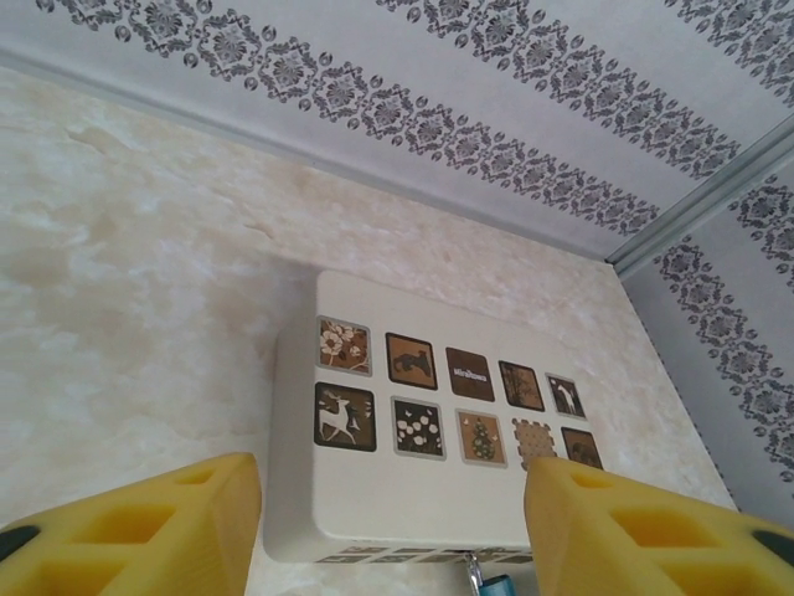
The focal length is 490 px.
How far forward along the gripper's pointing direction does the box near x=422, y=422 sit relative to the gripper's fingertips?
Looks like 178 mm.

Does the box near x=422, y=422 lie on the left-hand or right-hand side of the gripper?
That's right.

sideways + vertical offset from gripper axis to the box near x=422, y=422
It's 19 mm to the right and 135 mm down.

